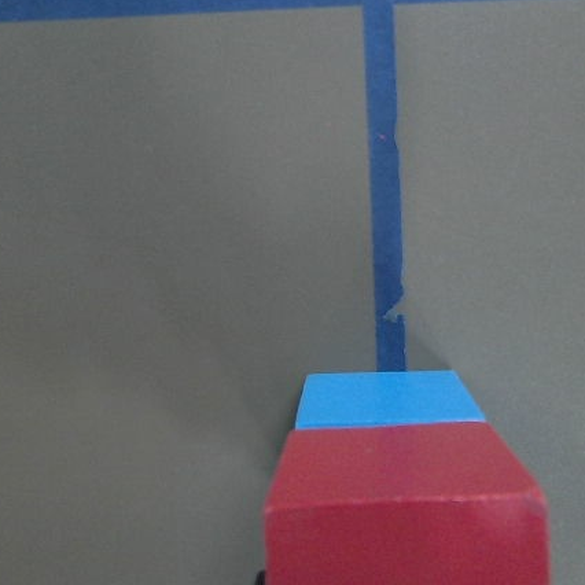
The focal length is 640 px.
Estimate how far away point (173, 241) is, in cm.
20.9
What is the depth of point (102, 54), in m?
0.203
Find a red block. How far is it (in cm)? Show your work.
Pixel: (412, 503)
Opposite edges: (267, 503), (545, 503)
Size in pixels = 545 - 267 = 278 px
Real size: about 5.1 cm
Distance = focal length * real size / size in pixels = 640 * 5.1 / 278 = 11.7 cm
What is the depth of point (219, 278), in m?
0.210
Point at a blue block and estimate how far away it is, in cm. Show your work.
Pixel: (348, 398)
Opposite edges: (301, 402), (470, 396)
Size in pixels = sqrt((470 - 301)^2 + (402 - 396)^2) = 169 px
Real size: about 4.7 cm
Distance = focal length * real size / size in pixels = 640 * 4.7 / 169 = 17.8 cm
